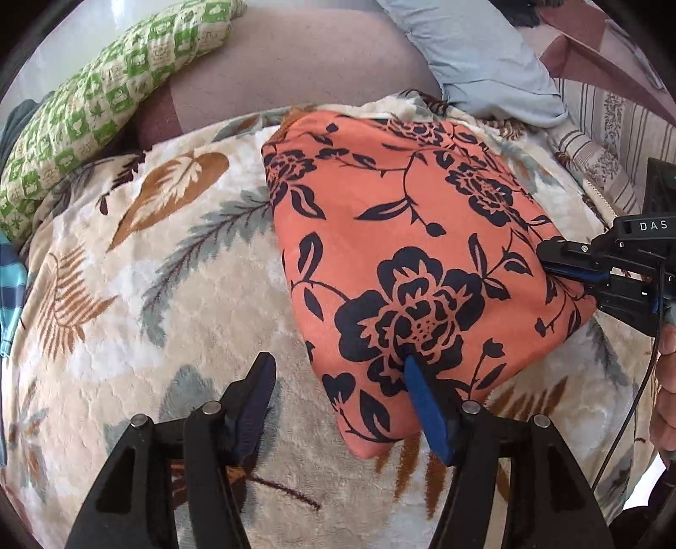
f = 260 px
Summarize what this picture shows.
Black gripper jaws are around an orange cloth item with dark flowers, which rests on a leaf-patterned blanket with pillows behind it, while part of a hand shows at the right edge.
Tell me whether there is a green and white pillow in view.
Yes, there is.
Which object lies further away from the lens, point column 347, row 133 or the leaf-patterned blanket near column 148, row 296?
Point column 347, row 133.
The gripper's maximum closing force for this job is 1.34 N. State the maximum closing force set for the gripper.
1.34 N
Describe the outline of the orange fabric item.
It is a roughly four-sided shape with rounded corners, narrowing toward the bottom.
